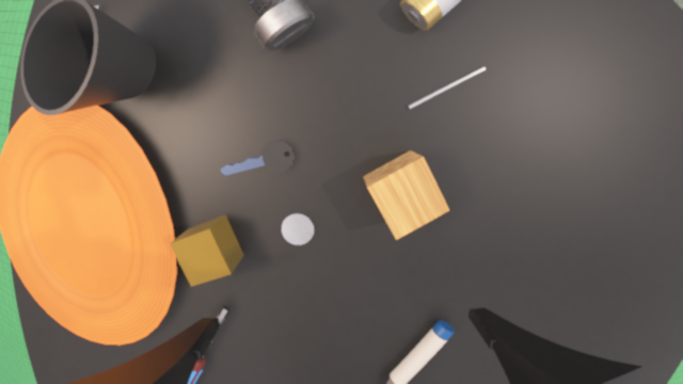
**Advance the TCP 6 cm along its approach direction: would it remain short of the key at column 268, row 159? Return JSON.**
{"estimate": true}

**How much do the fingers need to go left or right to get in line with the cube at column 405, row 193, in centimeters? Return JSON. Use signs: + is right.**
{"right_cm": 4}

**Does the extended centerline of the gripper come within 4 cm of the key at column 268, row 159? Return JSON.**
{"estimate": false}

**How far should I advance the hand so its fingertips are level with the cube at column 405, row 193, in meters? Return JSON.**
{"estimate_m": 0.08}

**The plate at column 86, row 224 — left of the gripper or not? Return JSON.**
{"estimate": true}

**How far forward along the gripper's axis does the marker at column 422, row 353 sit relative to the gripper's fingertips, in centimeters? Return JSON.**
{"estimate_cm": 11}

